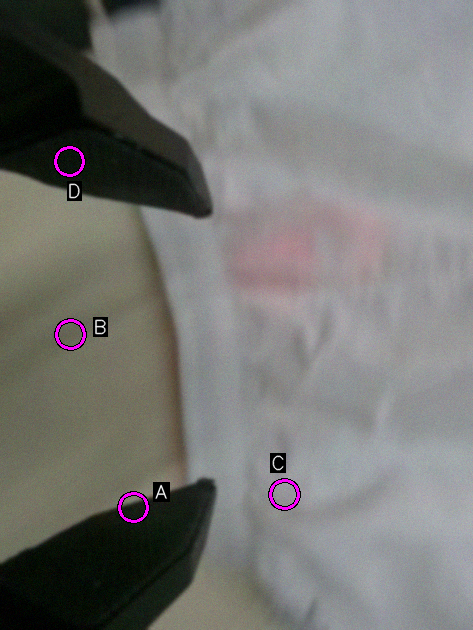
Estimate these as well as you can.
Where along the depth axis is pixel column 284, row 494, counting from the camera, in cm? 16
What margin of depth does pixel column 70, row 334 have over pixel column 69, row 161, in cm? 9
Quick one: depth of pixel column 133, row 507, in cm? 9
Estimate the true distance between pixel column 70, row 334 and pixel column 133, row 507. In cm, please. 9
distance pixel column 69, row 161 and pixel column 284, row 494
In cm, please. 15
